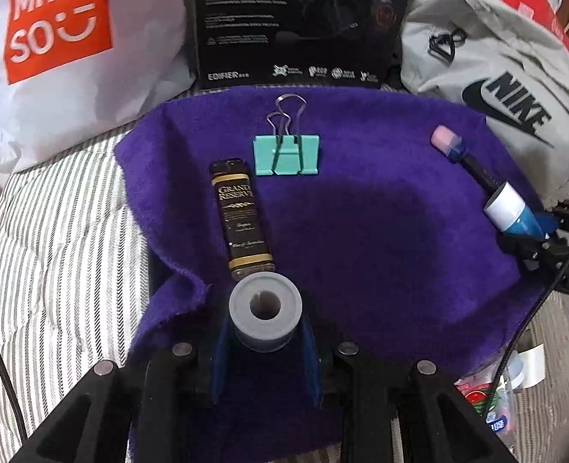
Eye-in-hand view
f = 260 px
[INFO] camera depth of pixel [431, 124]: 0.224 m
[INFO] camera-to-pixel [267, 360] distance: 0.115 m
[INFO] pixel [344, 395] depth from viewpoint: 0.064 m
[INFO] pixel [188, 104] distance from viewpoint: 0.161 m
[INFO] further back: pixel [450, 115] or pixel [172, 173]: pixel [450, 115]
[INFO] pixel [184, 354] depth estimate: 0.071 m
[INFO] pixel [450, 115] to pixel [431, 124] straight line: 0.033 m
[INFO] direct distance pixel [344, 395]–pixel [172, 173]: 0.135 m
